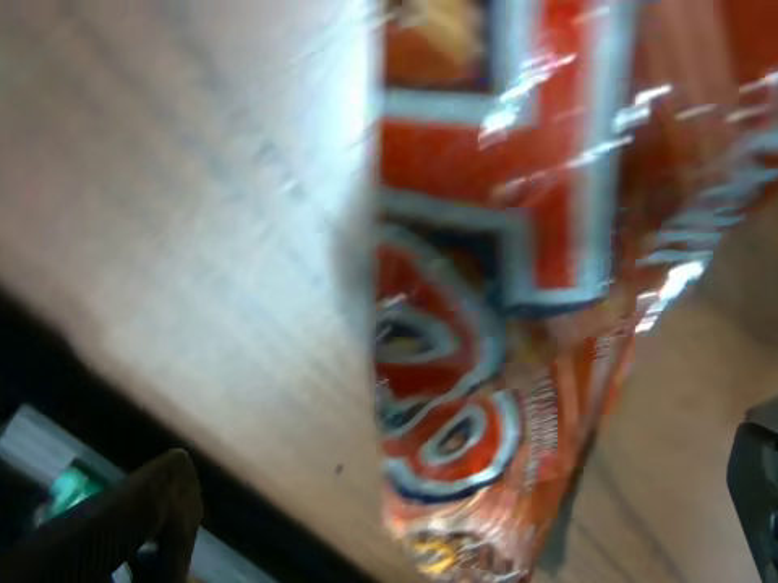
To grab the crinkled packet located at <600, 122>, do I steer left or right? right
